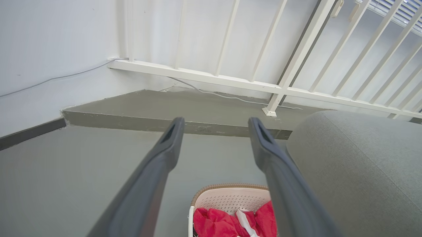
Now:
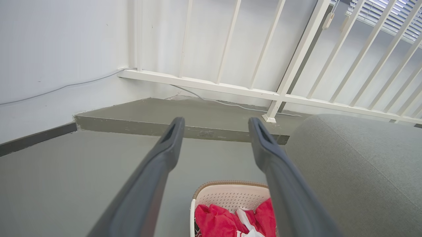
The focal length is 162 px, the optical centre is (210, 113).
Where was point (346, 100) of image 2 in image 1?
[348, 94]
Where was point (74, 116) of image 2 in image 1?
[62, 111]
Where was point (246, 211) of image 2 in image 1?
[246, 213]
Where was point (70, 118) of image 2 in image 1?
[58, 114]
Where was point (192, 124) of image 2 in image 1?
[190, 119]
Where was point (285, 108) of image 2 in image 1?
[285, 101]
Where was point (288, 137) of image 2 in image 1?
[290, 132]
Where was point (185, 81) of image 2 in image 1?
[181, 73]
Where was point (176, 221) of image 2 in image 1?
[173, 224]
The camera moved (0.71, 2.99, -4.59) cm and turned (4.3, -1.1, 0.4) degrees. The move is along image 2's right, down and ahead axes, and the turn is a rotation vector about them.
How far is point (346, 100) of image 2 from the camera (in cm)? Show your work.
Same point in image 1: (348, 94)
Lens distortion: too large to triangulate
Depth by eye ≈ 106.8 cm
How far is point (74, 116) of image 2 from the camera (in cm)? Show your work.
Same point in image 1: (62, 111)
Lens distortion: too large to triangulate
Depth by eye ≈ 67.3 cm
